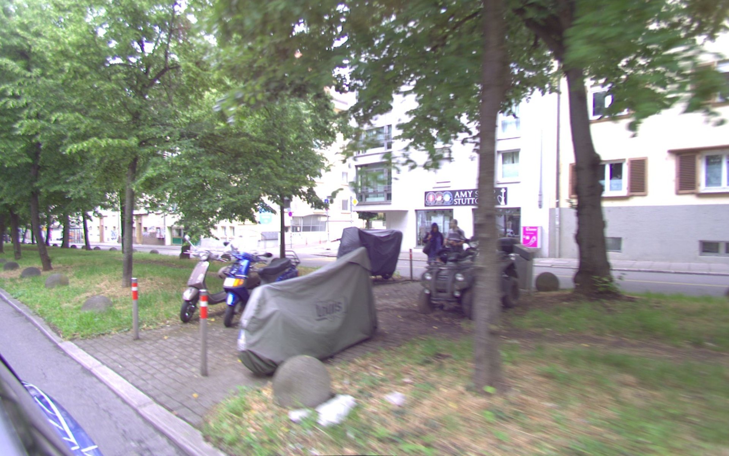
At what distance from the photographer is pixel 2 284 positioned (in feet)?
34.2

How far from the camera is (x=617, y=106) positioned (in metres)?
2.95

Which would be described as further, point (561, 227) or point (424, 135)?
point (561, 227)

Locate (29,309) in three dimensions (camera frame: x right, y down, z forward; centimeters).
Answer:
(-622, 151, 715)

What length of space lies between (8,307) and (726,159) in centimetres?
2061

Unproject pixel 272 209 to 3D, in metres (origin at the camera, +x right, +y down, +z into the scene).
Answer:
(-3.18, -0.61, 13.88)

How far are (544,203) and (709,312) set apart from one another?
12.5m

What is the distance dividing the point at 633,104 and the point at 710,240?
580 inches

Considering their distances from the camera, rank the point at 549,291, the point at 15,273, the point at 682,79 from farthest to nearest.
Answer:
1. the point at 15,273
2. the point at 549,291
3. the point at 682,79

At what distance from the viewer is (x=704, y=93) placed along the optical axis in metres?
2.69

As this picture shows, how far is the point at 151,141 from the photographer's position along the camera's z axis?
8641mm

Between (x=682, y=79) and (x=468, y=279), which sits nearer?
(x=682, y=79)

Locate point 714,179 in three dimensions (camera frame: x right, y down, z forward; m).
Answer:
(12.36, -1.60, 13.16)

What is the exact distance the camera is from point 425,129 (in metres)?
3.36

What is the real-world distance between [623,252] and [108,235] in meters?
64.3

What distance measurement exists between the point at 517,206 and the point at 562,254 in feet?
9.05

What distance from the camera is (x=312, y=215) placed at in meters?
35.8

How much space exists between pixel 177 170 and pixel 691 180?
16.4m

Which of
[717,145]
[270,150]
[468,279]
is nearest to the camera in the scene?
[468,279]

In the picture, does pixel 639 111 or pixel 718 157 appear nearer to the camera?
pixel 639 111

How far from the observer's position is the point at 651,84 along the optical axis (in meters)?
2.72

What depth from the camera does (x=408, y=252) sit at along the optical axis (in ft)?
32.7

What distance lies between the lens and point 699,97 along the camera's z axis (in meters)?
2.59
